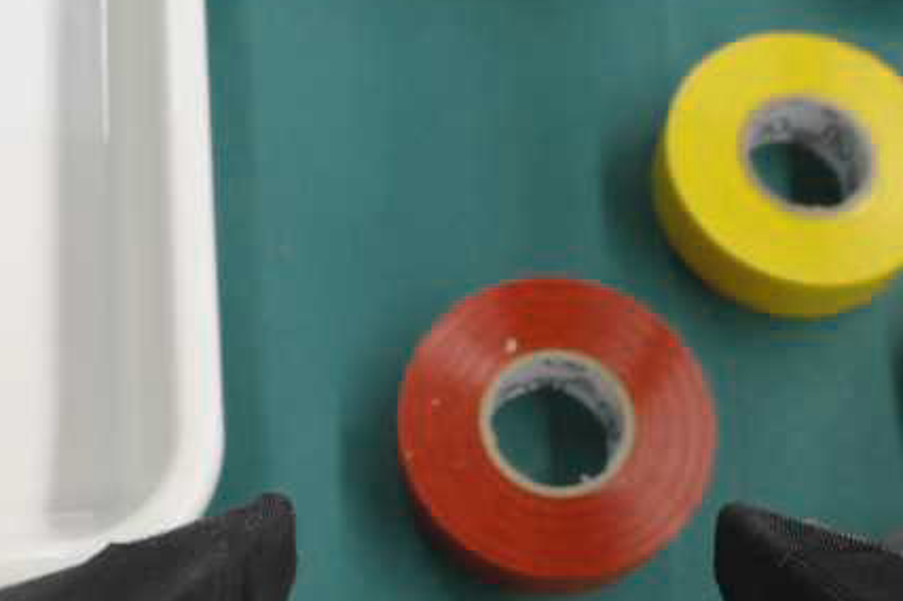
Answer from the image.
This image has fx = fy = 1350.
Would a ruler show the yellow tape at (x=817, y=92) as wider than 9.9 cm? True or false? False
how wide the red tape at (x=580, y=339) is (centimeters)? 7.3 cm
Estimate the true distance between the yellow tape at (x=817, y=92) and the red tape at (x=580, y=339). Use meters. I get 0.098 m.
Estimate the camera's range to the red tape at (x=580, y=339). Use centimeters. The camera is 31.7 cm from the red tape at (x=580, y=339).
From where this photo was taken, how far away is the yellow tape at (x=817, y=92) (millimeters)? Approximately 348 mm.
